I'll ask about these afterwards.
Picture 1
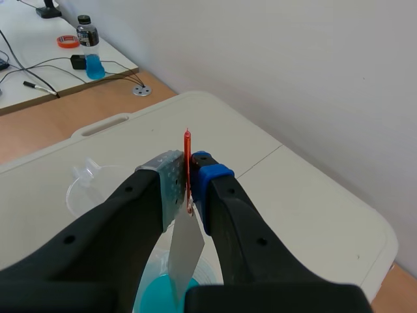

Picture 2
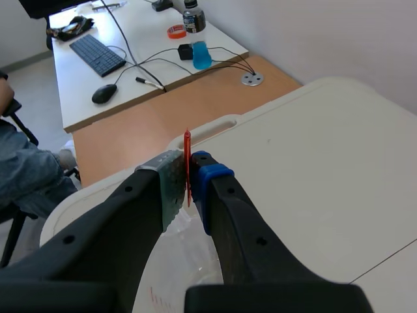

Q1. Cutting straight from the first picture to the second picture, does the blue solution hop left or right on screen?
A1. Right

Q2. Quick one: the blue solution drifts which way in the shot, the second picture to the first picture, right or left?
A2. Left

